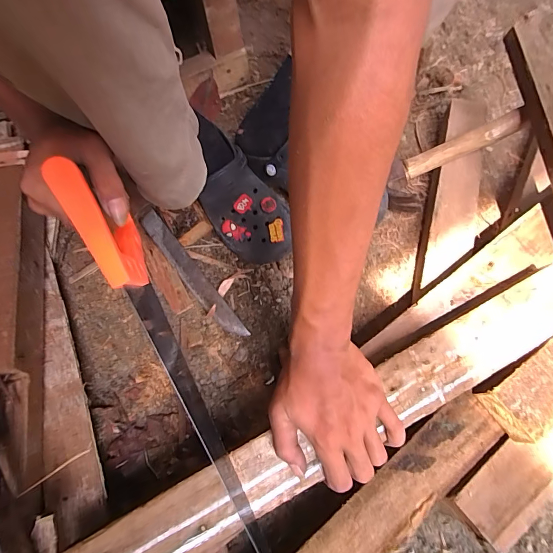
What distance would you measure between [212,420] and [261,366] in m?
0.092

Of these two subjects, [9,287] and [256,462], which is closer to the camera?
[256,462]

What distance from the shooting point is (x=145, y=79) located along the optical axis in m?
0.260

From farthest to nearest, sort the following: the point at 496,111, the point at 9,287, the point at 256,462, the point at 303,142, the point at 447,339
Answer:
the point at 496,111 > the point at 9,287 > the point at 447,339 > the point at 256,462 > the point at 303,142

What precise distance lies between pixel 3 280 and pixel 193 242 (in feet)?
0.796

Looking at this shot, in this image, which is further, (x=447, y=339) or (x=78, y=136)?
(x=447, y=339)

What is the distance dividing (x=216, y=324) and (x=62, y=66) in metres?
0.371

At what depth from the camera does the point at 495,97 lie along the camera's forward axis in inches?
23.77

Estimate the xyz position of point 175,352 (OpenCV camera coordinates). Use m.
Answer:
(-0.140, 0.106, 0.488)

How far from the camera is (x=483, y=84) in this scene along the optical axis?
2.032ft

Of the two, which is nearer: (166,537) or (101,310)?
(166,537)

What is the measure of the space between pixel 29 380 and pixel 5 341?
0.049 m

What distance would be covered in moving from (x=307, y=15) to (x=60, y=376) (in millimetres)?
441

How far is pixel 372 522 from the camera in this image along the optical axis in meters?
0.347

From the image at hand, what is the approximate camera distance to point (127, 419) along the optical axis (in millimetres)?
442

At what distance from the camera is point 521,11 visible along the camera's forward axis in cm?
68.2

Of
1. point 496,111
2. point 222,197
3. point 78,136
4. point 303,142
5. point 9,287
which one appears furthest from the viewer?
point 496,111

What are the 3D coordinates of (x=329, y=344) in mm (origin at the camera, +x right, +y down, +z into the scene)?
(46, 61, 314)

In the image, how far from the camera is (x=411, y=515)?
0.348 m

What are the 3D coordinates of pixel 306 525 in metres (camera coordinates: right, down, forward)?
(0.033, 0.282, 0.394)

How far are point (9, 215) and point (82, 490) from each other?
1.100 feet

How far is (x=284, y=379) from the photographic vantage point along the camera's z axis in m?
0.327

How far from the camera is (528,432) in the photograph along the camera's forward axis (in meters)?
0.343
